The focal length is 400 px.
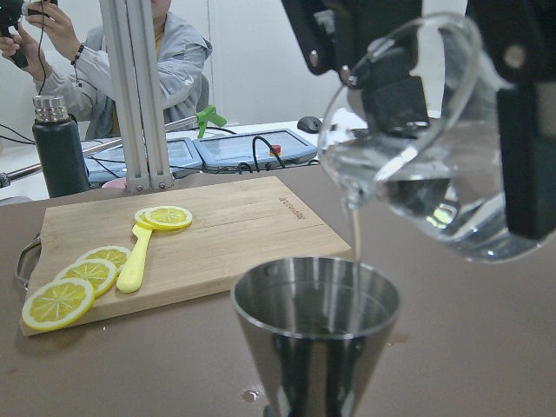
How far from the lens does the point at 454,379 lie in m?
0.314

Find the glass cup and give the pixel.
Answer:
(407, 148)

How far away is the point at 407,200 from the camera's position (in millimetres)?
121

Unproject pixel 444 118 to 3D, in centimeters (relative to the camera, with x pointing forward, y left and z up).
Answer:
(10.9, -4.5, 2.5)

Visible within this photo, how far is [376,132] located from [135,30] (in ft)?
1.671

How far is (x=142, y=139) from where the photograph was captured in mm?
588

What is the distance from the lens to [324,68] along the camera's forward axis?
145 mm

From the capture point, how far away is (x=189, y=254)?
0.438m

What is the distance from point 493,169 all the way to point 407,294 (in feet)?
1.062

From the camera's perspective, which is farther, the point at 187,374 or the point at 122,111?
the point at 122,111

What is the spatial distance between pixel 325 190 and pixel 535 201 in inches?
21.25

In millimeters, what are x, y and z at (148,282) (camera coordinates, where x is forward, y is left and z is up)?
(393, 127, -70)

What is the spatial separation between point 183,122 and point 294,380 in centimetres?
106.4

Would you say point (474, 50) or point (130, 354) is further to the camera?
point (130, 354)

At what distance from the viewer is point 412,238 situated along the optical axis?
509 mm

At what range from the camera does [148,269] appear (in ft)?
1.353

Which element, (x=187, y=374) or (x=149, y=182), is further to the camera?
(x=149, y=182)

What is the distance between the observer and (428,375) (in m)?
0.318
